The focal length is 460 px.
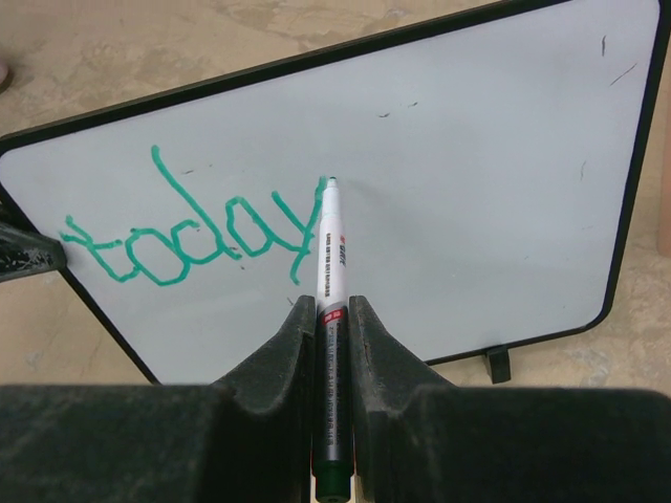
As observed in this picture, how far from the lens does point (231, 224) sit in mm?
230

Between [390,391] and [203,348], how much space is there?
0.745ft

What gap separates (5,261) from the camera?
21.8 centimetres

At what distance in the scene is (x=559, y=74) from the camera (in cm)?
19.4

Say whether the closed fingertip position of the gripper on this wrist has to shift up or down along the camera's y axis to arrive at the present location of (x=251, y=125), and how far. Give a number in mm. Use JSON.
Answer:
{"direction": "up", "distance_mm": 73}

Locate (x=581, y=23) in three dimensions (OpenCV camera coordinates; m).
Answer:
(0.099, -0.092, 0.182)

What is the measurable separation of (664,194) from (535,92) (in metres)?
0.210

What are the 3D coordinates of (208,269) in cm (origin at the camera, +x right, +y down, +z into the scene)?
(-6.9, 1.0, 24.6)

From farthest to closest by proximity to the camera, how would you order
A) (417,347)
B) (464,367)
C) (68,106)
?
(68,106)
(464,367)
(417,347)

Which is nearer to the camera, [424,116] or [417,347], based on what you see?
[424,116]

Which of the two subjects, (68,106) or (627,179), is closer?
(627,179)

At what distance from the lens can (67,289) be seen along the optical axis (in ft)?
1.255

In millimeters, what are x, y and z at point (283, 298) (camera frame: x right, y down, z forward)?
(-30, 27, 261)

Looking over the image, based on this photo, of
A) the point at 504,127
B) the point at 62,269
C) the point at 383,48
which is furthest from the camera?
the point at 62,269

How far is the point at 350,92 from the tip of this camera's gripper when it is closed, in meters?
0.096

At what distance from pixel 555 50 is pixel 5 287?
1.450ft

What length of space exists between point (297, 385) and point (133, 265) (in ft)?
0.620

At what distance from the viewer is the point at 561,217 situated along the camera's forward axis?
0.783 feet

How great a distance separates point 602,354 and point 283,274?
0.233m

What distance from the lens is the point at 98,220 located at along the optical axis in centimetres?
22.2

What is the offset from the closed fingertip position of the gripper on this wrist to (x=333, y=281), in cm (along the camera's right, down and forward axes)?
(0.0, -0.8, 0.3)

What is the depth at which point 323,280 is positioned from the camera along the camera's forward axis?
0.155 metres

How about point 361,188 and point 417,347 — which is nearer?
point 361,188

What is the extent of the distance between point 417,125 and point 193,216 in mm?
116

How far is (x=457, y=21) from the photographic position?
0.593 feet

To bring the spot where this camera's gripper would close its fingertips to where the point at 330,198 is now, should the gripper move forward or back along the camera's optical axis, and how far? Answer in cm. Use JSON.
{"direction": "forward", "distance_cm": 4.1}

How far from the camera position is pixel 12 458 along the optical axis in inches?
1.24
